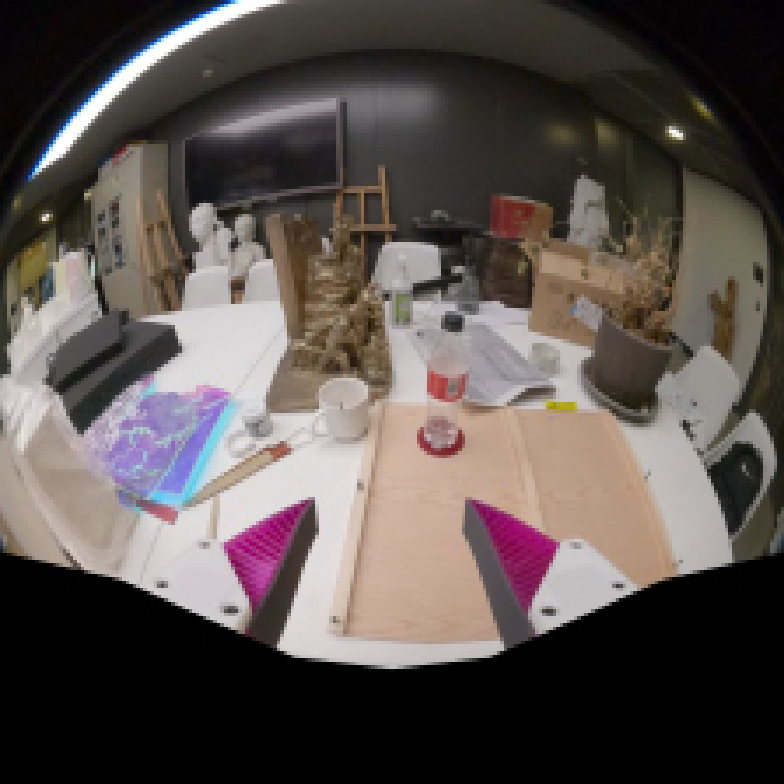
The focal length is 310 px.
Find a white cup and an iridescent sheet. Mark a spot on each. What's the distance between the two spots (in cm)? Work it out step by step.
White cup: pixel (344, 414), depth ~ 50.0 cm
Iridescent sheet: pixel (152, 446), depth ~ 46.8 cm
Difference in the image plane ~ 41.9 cm
Depth difference = 50.0 - 46.8 = 3.2 cm
Total distance = sqrt(difference in the image plane**2 + depth difference**2) = sqrt(41.9**2 + 3.2**2) = 42.0 cm
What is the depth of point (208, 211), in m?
1.78
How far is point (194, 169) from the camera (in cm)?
165.4
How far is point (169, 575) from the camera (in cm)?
6.3
